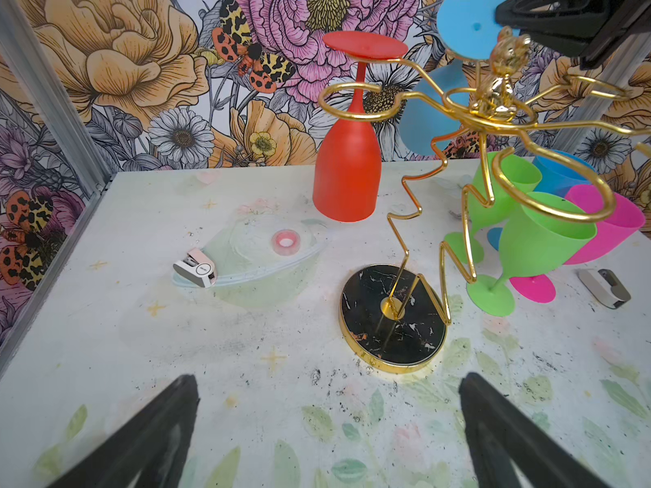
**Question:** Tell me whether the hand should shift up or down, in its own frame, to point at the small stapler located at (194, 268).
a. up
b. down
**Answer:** b

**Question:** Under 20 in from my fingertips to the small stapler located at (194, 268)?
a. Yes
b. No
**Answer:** a

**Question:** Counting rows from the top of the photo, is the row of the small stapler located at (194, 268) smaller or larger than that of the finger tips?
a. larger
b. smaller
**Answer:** b

